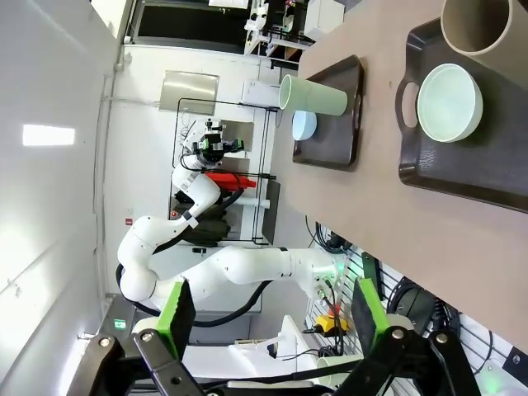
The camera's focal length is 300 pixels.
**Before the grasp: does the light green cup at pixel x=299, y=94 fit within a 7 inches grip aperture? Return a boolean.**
true

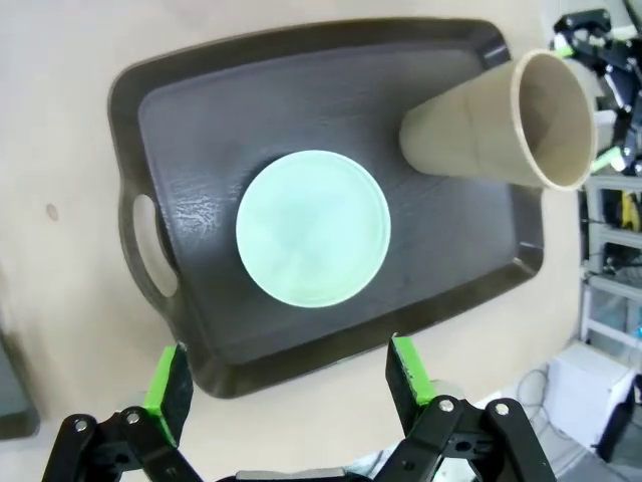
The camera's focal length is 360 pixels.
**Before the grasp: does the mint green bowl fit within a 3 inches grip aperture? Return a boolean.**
false

